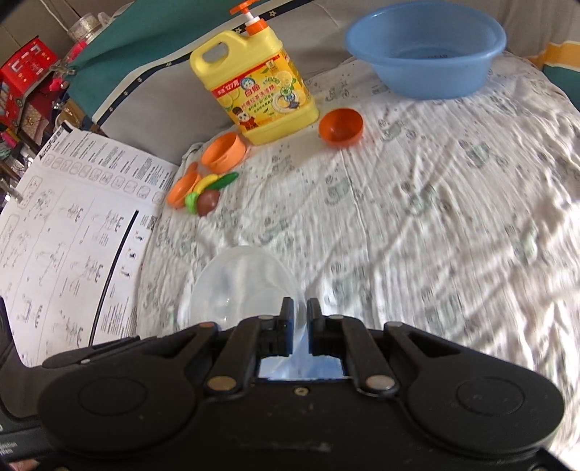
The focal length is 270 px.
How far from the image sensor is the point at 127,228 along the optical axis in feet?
1.833

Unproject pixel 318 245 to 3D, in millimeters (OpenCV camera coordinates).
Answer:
(21, 8, 316)

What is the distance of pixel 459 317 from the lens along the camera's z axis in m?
0.201

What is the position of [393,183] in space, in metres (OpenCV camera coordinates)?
(0.112, -0.068, 0.310)

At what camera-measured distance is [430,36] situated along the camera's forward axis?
376 mm

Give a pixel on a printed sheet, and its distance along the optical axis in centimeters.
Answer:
[69,232], 47.4 centimeters

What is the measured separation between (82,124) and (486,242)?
3.460ft

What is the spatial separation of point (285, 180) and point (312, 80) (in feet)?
0.848

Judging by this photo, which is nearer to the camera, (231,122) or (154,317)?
(154,317)

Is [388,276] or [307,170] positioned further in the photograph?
[307,170]

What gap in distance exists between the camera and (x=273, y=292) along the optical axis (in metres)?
0.162

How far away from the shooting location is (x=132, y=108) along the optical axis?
57.8 cm

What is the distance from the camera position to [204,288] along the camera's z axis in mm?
176

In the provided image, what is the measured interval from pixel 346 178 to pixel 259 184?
14.7 cm

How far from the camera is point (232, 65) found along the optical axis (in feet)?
1.163

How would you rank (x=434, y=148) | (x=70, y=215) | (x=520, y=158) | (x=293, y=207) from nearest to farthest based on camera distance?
(x=520, y=158), (x=434, y=148), (x=293, y=207), (x=70, y=215)

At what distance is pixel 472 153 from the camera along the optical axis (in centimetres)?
27.0

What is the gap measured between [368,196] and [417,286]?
131 mm
